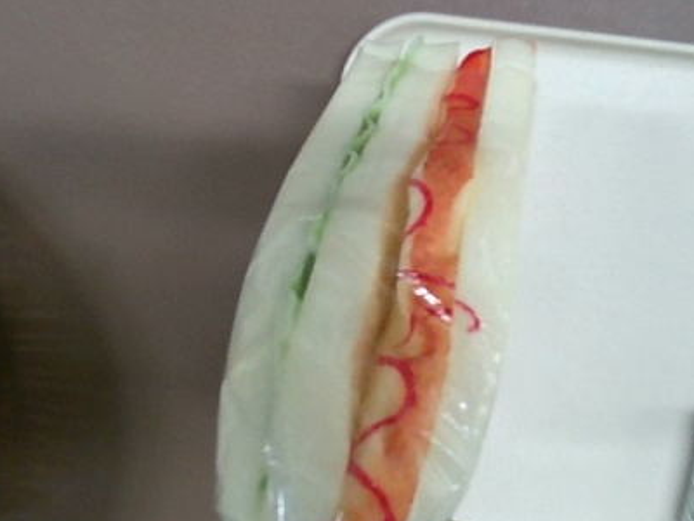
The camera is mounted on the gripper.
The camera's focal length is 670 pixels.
**Question:** Where in the image do you see a sandwich, and how far from the camera (in centimetres)?
**Answer:** [375, 315], 13.2 cm

**Question:** whats closer to the camera the point at [375, 233] or the point at [111, 334]
**Answer:** the point at [375, 233]

**Question:** Which is nearer in depth, the point at [653, 393] or the point at [294, 509]?
**Answer:** the point at [294, 509]

